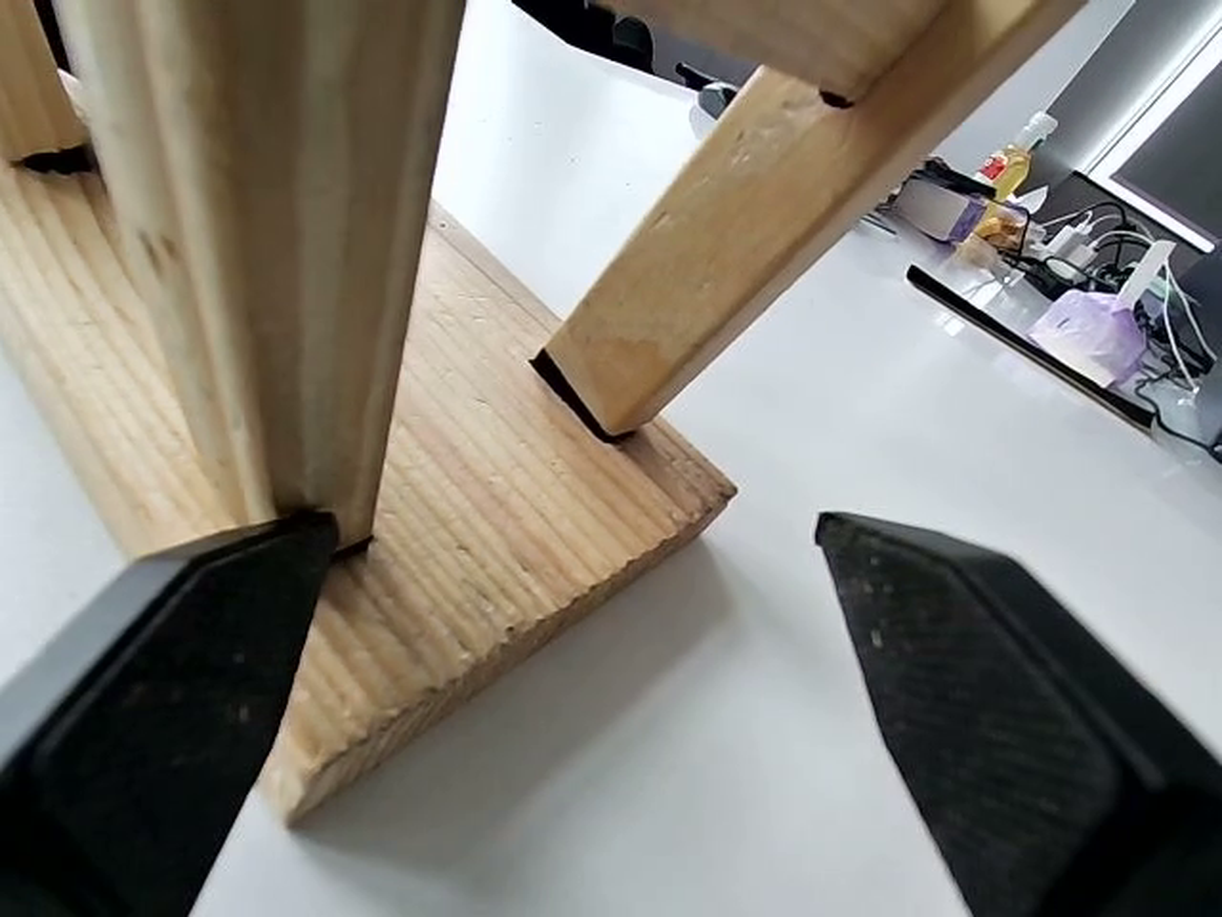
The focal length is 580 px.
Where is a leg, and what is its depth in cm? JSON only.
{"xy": [791, 167], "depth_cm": 11.8}
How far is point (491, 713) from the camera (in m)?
0.120
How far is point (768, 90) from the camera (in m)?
0.118
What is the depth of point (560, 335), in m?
0.163
